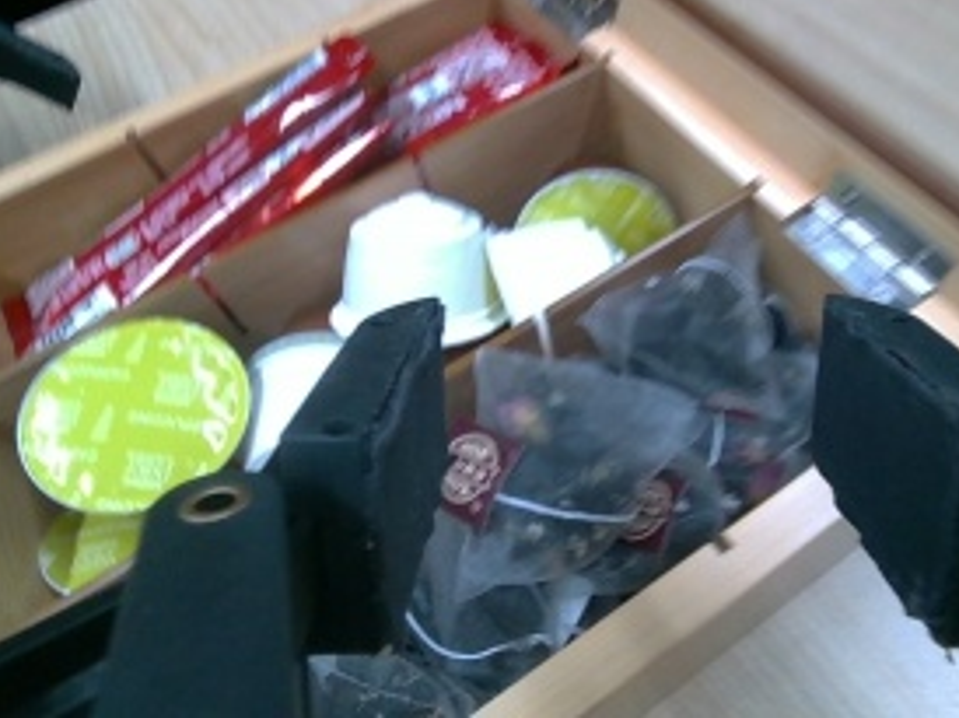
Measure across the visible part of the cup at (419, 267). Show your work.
True size ≈ 4.0 cm
Edges: (346, 260), (489, 274)
Size in pixels = √((489 - 346)² + (274 - 260)²) = 144 px
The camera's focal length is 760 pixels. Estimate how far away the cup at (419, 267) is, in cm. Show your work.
Distance = focal length · true size / size in pixels = 760 · 4.0 / 144 = 21.1 cm
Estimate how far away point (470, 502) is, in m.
0.160
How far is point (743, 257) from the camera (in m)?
0.196
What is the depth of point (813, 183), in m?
0.203
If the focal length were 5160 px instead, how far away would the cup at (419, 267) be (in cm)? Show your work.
Distance = focal length · true size / size in pixels = 5160 · 4.0 / 144 = 143.3 cm
